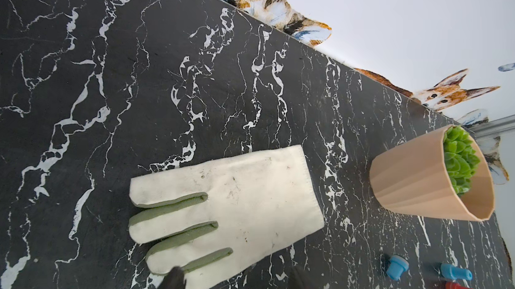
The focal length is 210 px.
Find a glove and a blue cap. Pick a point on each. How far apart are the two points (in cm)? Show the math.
Glove: pixel (231, 209), depth: about 26.6 cm
Blue cap: pixel (398, 263), depth: about 35.2 cm
Offset across the image: about 30.1 cm
Depth offset = 35.2 - 26.6 = 8.6 cm
Distance = sqrt(offset across the image^2 + depth offset^2) = sqrt(30.1^2 + 8.6^2) = 31.3 cm
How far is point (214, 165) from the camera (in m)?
0.273
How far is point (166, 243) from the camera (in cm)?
22.5
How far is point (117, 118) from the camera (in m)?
0.246
